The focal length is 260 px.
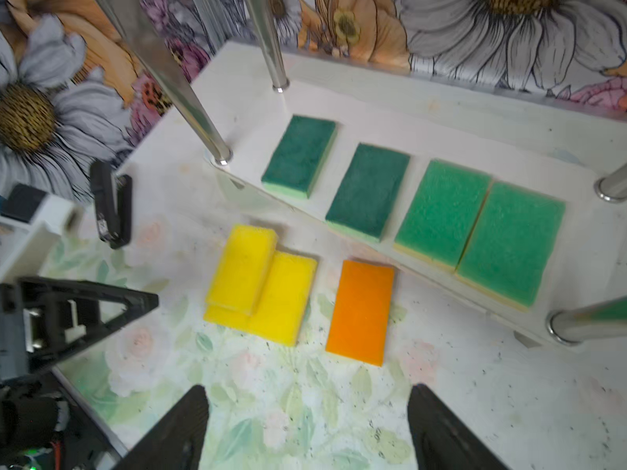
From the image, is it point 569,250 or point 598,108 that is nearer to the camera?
point 569,250

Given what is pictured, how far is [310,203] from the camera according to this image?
35.6 centimetres

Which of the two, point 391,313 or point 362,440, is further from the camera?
point 391,313

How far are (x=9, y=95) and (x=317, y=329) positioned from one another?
0.613m

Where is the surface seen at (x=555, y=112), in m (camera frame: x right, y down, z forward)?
(0.374, -0.177, 0.427)

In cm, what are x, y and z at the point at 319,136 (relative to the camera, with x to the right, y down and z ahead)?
(0.7, -12.8, 37.4)

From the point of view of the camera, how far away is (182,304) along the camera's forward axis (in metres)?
0.400

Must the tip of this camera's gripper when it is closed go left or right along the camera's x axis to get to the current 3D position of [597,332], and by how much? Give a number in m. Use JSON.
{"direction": "right", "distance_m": 0.228}

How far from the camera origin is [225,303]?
1.119ft

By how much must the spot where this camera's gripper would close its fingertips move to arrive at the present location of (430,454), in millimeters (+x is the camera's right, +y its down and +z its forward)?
(37, 5, -17)

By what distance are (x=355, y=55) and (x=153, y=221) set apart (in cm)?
52.0

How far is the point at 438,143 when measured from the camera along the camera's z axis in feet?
1.179

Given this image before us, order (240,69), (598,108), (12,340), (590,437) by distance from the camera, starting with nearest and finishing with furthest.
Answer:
(12,340)
(590,437)
(598,108)
(240,69)

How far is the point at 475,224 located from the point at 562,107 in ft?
1.063

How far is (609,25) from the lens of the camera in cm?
36.8

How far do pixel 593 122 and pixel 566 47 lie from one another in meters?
0.108

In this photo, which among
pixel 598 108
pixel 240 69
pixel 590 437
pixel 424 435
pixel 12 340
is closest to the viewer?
pixel 424 435

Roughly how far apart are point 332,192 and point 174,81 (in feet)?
0.731

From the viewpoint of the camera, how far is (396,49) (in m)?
0.530

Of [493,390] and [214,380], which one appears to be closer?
[493,390]

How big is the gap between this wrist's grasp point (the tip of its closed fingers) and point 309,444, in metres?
0.272

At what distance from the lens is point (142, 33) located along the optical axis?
268 millimetres

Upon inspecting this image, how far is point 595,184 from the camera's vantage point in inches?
11.84

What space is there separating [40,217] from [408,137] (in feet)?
1.350

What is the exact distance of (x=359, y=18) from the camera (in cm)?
52.4

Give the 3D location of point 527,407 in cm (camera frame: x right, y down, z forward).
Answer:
(23.1, 17.4, 28.0)

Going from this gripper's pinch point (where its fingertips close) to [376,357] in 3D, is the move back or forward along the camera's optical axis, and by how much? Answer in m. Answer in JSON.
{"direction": "forward", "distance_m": 0.216}
